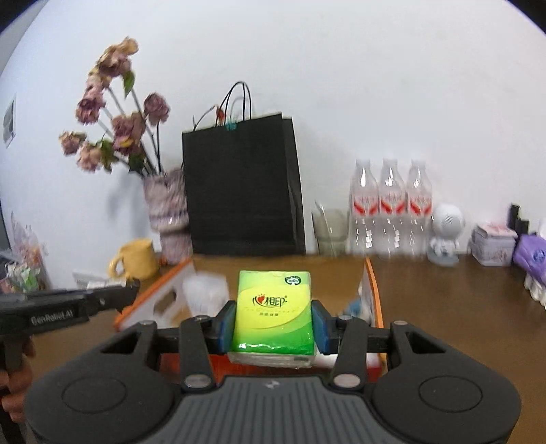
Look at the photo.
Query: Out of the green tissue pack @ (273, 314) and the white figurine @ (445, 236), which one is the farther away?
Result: white figurine
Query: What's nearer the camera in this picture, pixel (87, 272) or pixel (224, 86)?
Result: pixel (224, 86)
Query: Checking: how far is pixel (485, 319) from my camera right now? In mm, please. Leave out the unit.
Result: 294
